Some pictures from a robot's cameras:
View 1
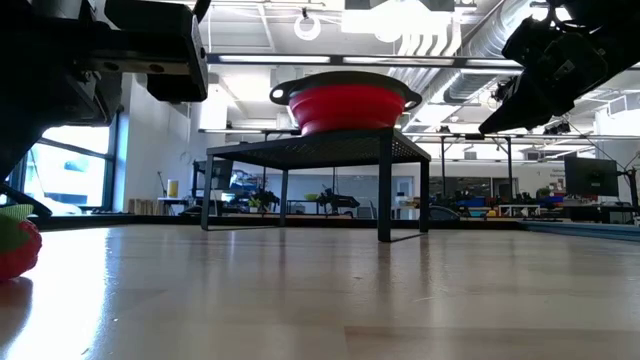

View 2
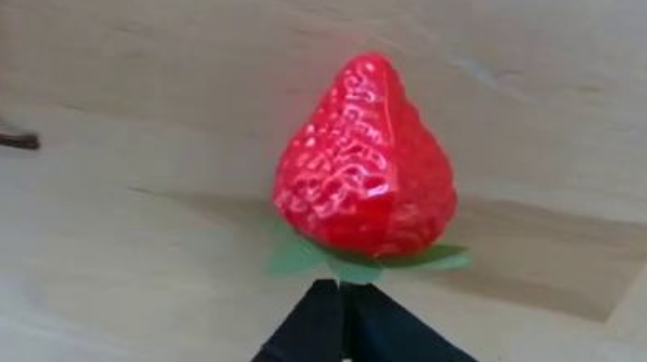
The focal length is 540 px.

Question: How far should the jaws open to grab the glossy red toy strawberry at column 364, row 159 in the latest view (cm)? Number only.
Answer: 3.2

